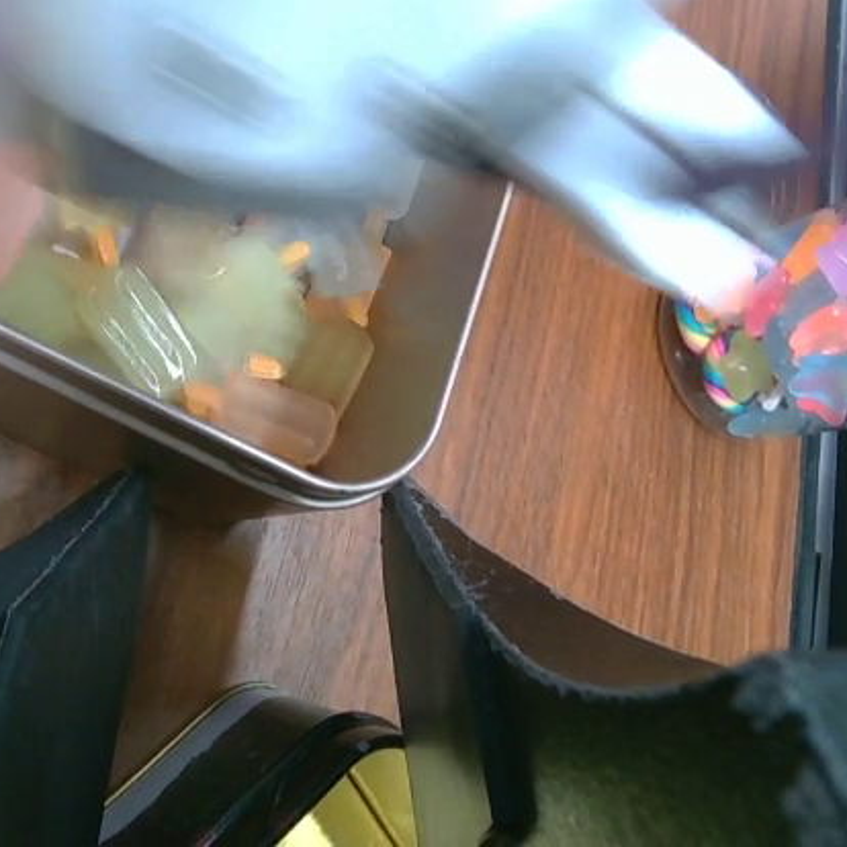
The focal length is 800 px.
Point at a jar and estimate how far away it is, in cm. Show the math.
Position in the image: (829, 344)
Opposite edges: (800, 219), (824, 429)
Span in the image = sqrt((824 - 800)^2 + (429 - 219)^2) = 211 px
Real span ≈ 6.1 cm
Distance from the camera = focal length * real span / span in the image = 800 * 6.1 / 211 = 23.1 cm
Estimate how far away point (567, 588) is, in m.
0.22
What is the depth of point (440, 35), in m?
0.07
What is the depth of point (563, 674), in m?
0.06
